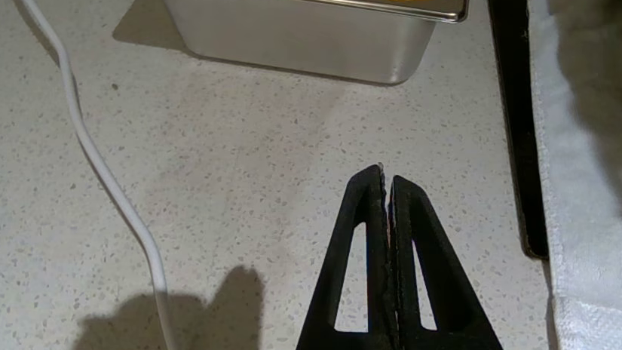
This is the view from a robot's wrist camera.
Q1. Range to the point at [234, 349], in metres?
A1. 0.280

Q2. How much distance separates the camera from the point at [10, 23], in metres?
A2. 0.446

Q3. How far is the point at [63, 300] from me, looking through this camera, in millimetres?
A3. 298

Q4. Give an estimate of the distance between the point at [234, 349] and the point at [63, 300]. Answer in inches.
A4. 4.3

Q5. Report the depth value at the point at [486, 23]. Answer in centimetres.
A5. 47.3

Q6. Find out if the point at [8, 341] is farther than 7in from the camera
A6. Yes.

